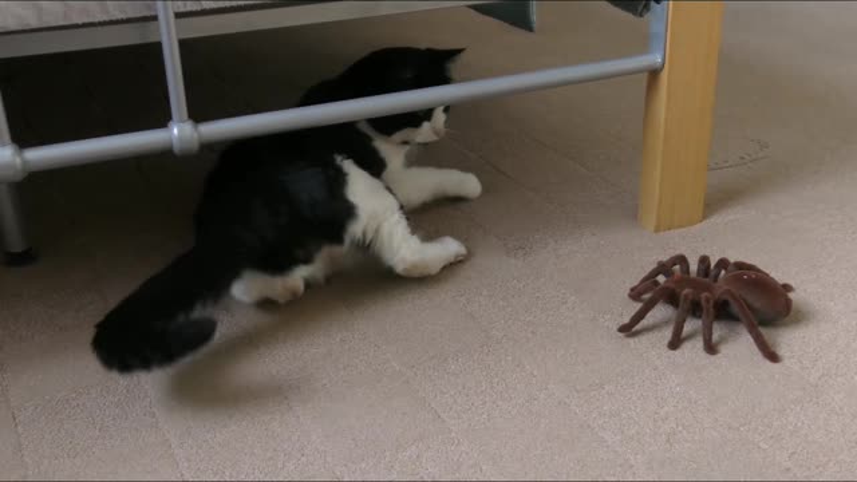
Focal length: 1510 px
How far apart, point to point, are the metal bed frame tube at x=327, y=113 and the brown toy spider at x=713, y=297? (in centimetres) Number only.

43.1

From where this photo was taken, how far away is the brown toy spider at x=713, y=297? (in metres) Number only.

1.523

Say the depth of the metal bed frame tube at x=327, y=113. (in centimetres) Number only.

152.8

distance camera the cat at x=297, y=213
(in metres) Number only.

1.565

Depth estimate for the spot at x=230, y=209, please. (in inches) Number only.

61.6

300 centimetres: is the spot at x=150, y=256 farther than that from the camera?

No

